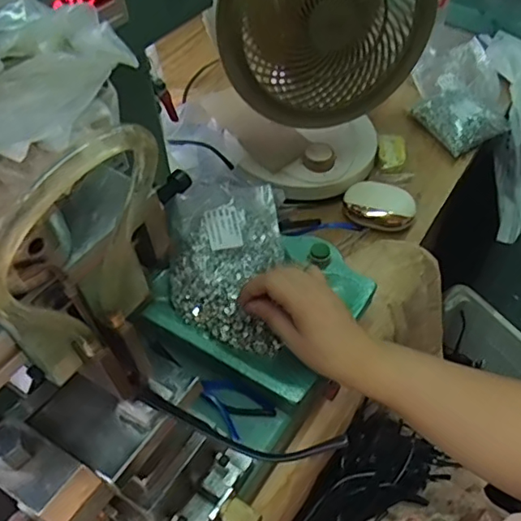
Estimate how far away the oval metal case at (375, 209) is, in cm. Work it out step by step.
Edge pixels: (343, 197), (416, 213)
Actual size ~ 9.1 cm
Size in the image = sqrt((416 - 343)**2 + (213 - 197)**2) = 75 px
Focal length ~ 550 px
Distance = focal length * actual size / size in the image = 550 * 9.1 / 75 = 66.7 cm
